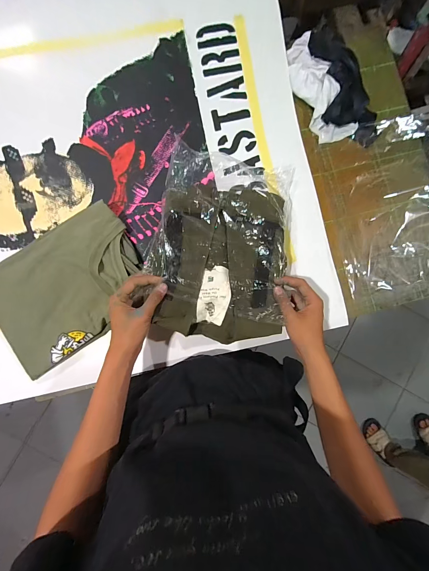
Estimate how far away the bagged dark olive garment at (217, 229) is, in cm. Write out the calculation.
Endpoints: (219, 153), (219, 342)
Physical size ~ 35.0 cm
Size in the image = 342 - 153 = 189 px
Focal length ~ 270 px
Distance from the camera = focal length * physical size / size in the image = 270 * 35.0 / 189 = 50.0 cm
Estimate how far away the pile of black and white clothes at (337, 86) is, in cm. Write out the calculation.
Endpoints: (320, 26), (362, 145)
Physical size ~ 25.3 cm
Size in the image = sqrt((362 - 320)**2 + (145 - 26)**2) = 126 px
Distance from the camera = focal length * physical size / size in the image = 270 * 25.3 / 126 = 54.2 cm
